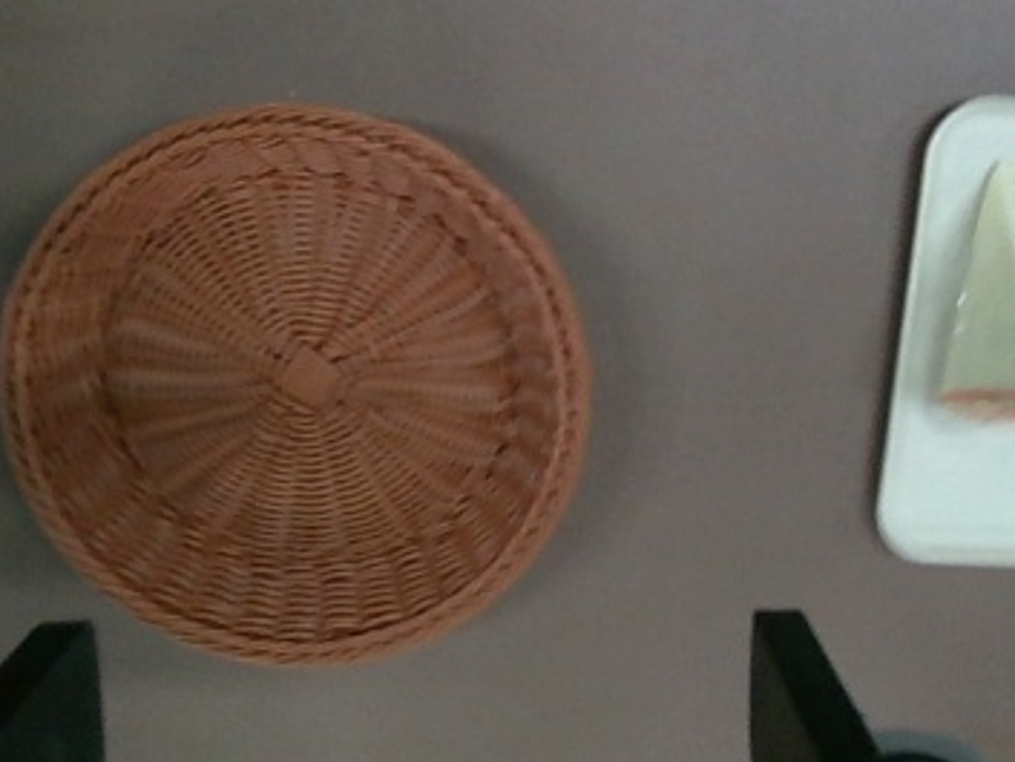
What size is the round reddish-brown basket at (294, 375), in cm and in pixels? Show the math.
True span ≈ 29.0 cm
Edge pixels: (1, 385), (588, 385)
Span in the image = 588 - 1 = 587 px
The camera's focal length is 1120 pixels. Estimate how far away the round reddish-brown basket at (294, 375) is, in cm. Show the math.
Depth = focal length · true span / span in the image = 1120 · 29.0 / 587 = 55.3 cm
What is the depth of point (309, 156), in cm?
55.6
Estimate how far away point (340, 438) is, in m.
0.608
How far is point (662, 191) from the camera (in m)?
0.604
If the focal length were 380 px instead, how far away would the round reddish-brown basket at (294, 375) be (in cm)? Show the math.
Depth = focal length · true span / span in the image = 380 · 29.0 / 587 = 18.8 cm
